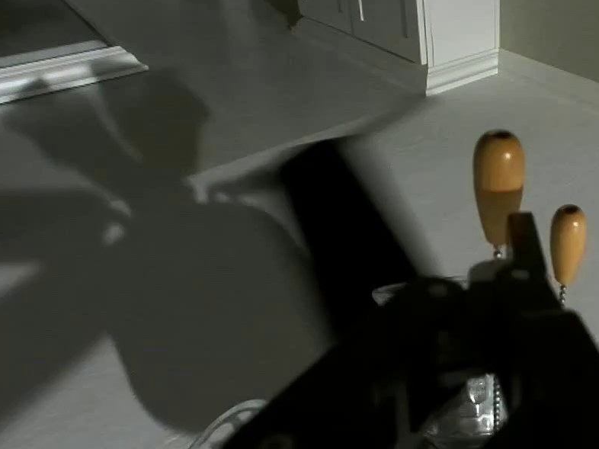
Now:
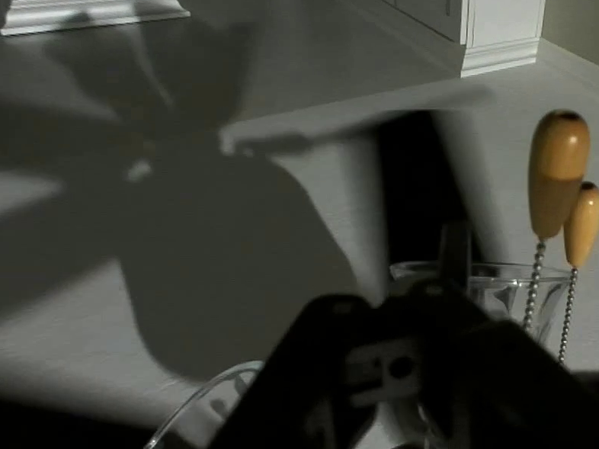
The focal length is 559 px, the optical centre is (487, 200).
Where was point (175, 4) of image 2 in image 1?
[132, 59]
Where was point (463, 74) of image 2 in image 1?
[428, 93]
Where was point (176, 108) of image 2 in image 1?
[144, 163]
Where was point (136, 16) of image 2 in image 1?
[93, 76]
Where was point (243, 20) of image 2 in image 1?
[202, 67]
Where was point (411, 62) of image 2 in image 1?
[375, 88]
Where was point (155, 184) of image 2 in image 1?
[131, 245]
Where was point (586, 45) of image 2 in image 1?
[544, 50]
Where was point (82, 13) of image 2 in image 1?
[38, 80]
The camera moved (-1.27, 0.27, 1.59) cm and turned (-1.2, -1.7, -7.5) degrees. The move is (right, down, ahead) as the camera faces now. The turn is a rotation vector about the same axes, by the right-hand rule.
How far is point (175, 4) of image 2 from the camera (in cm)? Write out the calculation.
In image 1: (132, 59)
Lens distortion: small
Corrected for the turn = (132, 59) rotated by (1.2, 1.7, 7.5) degrees = (174, 5)
Shift in x = 174 - 175 = -1 px, too small to triangulate
Depth ≈ 196.8 cm
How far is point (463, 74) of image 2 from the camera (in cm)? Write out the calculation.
In image 1: (428, 93)
Lens distortion: small
Corrected for the turn = (428, 93) rotated by (1.2, 1.7, 7.5) degrees = (460, 75)
Shift in x = 460 - 463 = -3 px, too small to triangulate
Depth ≈ 188.0 cm
